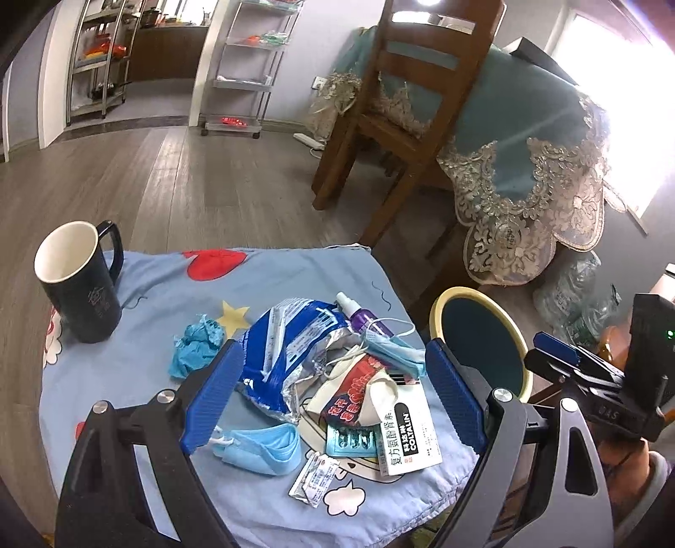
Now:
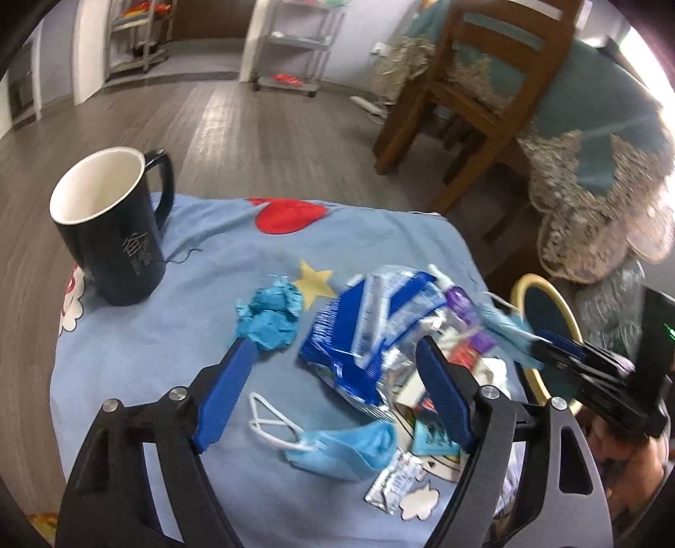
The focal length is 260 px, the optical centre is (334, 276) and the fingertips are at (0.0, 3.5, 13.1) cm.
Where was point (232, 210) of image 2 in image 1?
[169, 263]
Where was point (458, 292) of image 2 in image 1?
[365, 314]
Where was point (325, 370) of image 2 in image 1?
[241, 385]
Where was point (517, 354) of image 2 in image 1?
[402, 367]
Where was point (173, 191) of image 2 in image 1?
[123, 251]
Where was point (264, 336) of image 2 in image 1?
[191, 360]
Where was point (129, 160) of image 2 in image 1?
[87, 232]
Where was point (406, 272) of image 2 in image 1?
[302, 303]
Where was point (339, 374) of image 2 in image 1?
[251, 388]
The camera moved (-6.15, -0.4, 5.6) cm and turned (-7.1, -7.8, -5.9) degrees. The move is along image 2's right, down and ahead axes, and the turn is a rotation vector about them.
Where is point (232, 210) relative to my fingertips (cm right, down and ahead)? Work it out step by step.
Match in image 1: (169, 263)
Lens distortion: too large to triangulate
Depth by eye ≈ 25.3 cm
Right of the camera ≈ -10.8 cm
Down from the camera ≈ -6.9 cm
Offset = (right, down, depth) − fingertips = (-10.8, -6.9, 25.3) − (0.0, 3.5, 13.1) = (-10.8, -10.4, 12.2) cm
Between the fingers? no
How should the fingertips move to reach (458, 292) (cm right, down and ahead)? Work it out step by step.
Match in image 1: (365, 314)
Lens distortion: too large to triangulate
Depth by eye ≈ 27.7 cm
Right of the camera ≈ 14.4 cm
Down from the camera ≈ 1.9 cm
Offset = (right, down, depth) − fingertips = (14.4, 1.9, 27.7) − (0.0, 3.5, 13.1) = (14.4, -1.6, 14.6) cm
Between the fingers? no
